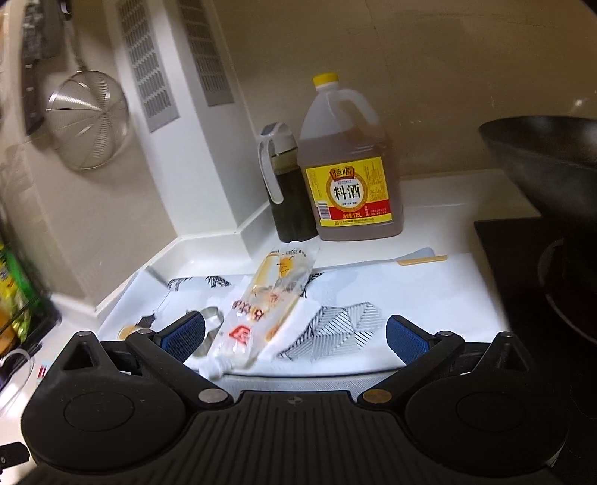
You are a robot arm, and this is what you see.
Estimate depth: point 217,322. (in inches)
About 12.7 in
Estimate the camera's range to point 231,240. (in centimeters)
About 47.2 cm
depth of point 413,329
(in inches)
About 4.4 in
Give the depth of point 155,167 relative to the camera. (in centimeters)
About 45.3 cm
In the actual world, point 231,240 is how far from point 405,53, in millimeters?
About 440 mm
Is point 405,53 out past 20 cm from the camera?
Yes
